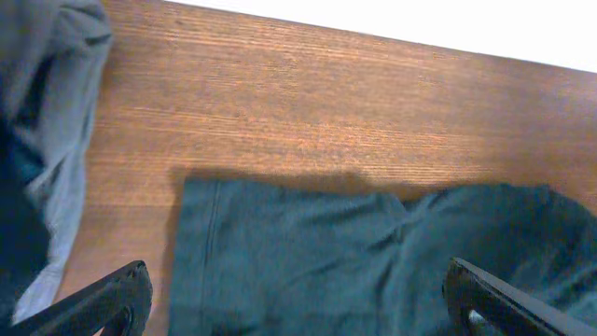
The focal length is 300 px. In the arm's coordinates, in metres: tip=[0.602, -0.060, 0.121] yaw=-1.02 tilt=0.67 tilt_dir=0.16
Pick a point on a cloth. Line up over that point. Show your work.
Cloth: at (301, 262)
Going straight down, the gripper lands at: (246, 242)
Offset right in the picture ~ 0.041 m
Offset up in the picture ~ -0.016 m
Picture right, in the arm's axes = (cos(yaw), sin(yaw)) = (cos(-1.02), sin(-1.02)) = (0.523, -0.852)
Picture up, in the arm's axes = (-sin(yaw), cos(yaw)) = (0.852, 0.523)
Move = offset right * picture right + offset up * picture up = 0.041 * (0.523, -0.852) + (-0.016) * (0.852, 0.523) = (0.008, -0.043) m
Goal = tip + move = (0.602, -0.060) + (0.008, -0.043) = (0.610, -0.103) m
Distance to move = sqrt(0.008**2 + (-0.043)**2) = 0.044 m
Lined up to begin with (within 0.02 m)? 0.044 >= 0.02, so no
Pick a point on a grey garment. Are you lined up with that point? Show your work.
Grey garment: at (57, 36)
Going straight down, the gripper lands at: (246, 242)
Offset right in the picture ~ -0.113 m
Offset up in the picture ~ 0.115 m
Picture right, in the arm's axes = (cos(yaw), sin(yaw)) = (cos(-1.02), sin(-1.02)) = (0.523, -0.852)
Picture up, in the arm's axes = (-sin(yaw), cos(yaw)) = (0.852, 0.523)
Move = offset right * picture right + offset up * picture up = -0.113 * (0.523, -0.852) + 0.115 * (0.852, 0.523) = (0.039, 0.156) m
Goal = tip + move = (0.602, -0.060) + (0.039, 0.156) = (0.641, 0.096) m
Distance to move = sqrt(0.039**2 + 0.156**2) = 0.161 m
Lined up (within 0.02 m)? 0.161 >= 0.02, so no
